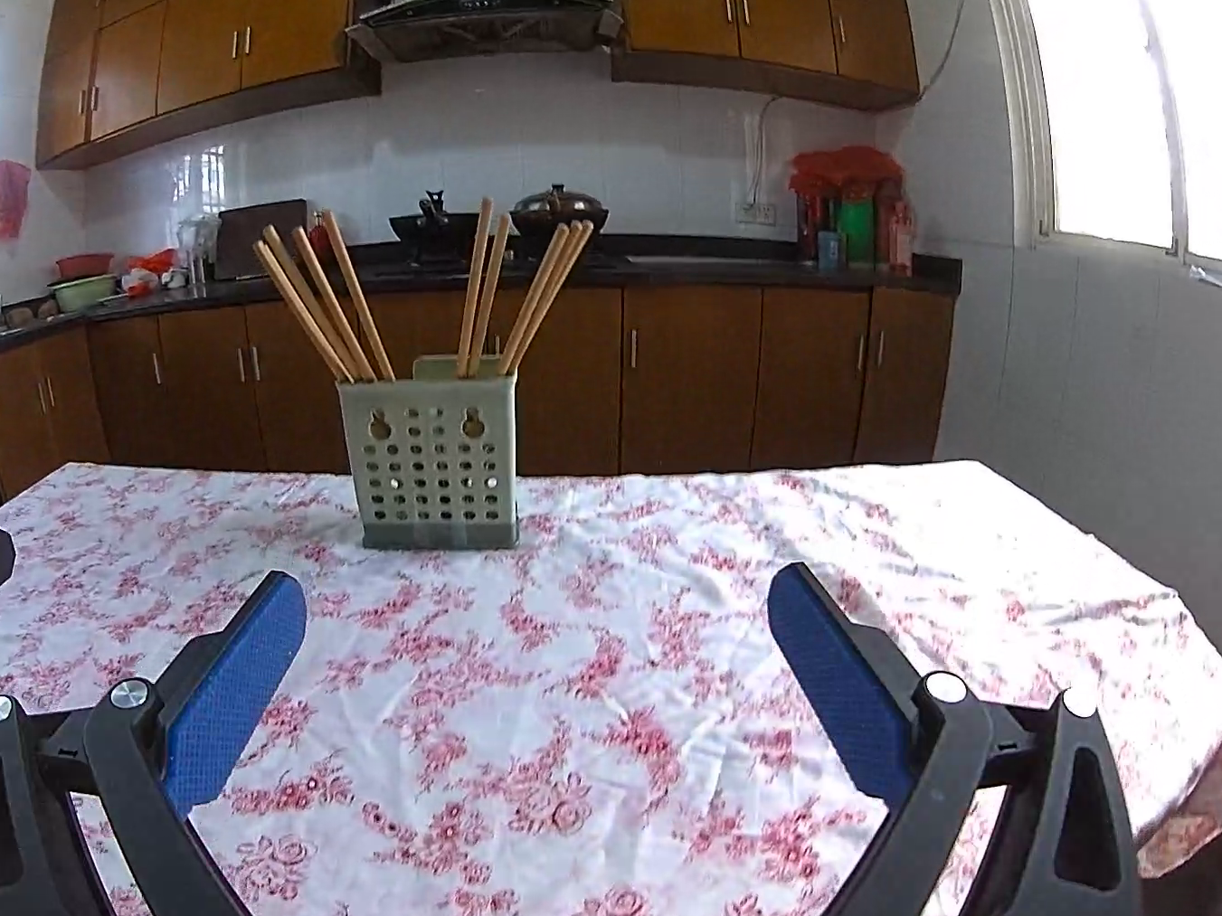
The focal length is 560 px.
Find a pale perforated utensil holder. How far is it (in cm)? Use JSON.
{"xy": [431, 442], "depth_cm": 40.6}
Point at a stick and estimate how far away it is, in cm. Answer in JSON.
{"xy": [265, 255], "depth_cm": 32.6}
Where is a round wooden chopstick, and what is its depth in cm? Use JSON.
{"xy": [562, 234], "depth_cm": 33.0}
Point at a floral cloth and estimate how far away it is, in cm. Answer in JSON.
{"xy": [551, 765], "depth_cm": 23.5}
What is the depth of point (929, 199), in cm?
154.5
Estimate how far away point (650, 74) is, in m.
1.709
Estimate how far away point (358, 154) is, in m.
1.919
